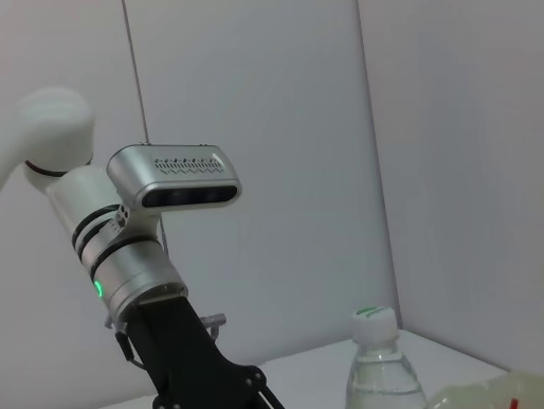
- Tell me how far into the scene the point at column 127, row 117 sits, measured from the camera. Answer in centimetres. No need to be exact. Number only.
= 86
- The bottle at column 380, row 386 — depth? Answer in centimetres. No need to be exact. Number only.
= 45
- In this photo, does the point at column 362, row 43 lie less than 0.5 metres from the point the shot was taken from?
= no
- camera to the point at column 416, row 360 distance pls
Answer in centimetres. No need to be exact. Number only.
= 85
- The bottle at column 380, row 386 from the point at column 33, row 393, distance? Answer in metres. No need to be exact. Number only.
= 0.56
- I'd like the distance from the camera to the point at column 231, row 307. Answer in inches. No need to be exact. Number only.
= 37
